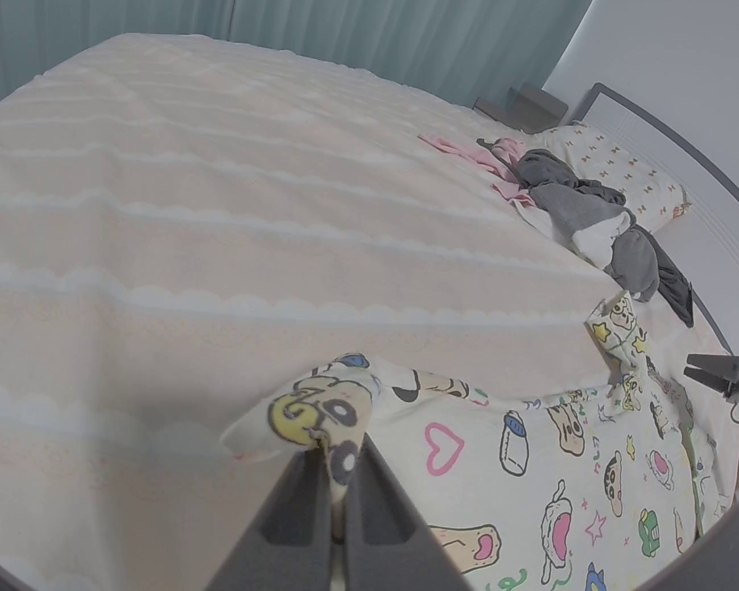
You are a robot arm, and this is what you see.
How far away from the viewer does the spot at pixel (233,60) sit? No need to be exact. Use a full sentence.
The spot at pixel (233,60) lies at roughly 0.50 m from the camera.
So how far away from us is the spot at pixel (191,45) in this picture? No need to be exact. Use a full sentence.
From the lens, the spot at pixel (191,45) is about 0.51 m away.
Roughly how far is the spot at pixel (233,60) from the spot at pixel (62,293) in the actual scene? No need to be exact. Use a full sentence.
The actual distance between the spot at pixel (233,60) and the spot at pixel (62,293) is close to 0.67 m.
ok so the spot at pixel (393,289) and the spot at pixel (275,147), which one is further away from the camera in this shot
Use a full sentence.
Measured from the camera, the farther of the spot at pixel (393,289) and the spot at pixel (275,147) is the spot at pixel (275,147).
Looking at this photo, what's the depth of the spot at pixel (190,533)? No need to be exact. Use a full sentence.
The spot at pixel (190,533) has a depth from the camera of 0.09 m.
How far is the spot at pixel (191,45) to the spot at pixel (275,147)? No need to be exact. Use a full sentence.
The straight-line distance between the spot at pixel (191,45) and the spot at pixel (275,147) is 0.62 m.
What depth does the camera see the spot at pixel (149,427) at? No need to be exact. Use a full sentence.
As far as I can tell, the spot at pixel (149,427) is 0.10 m from the camera.
what is distance of the spot at pixel (62,293) to the camera
No need to be exact. Use a full sentence.
From the lens, the spot at pixel (62,293) is about 0.11 m away.
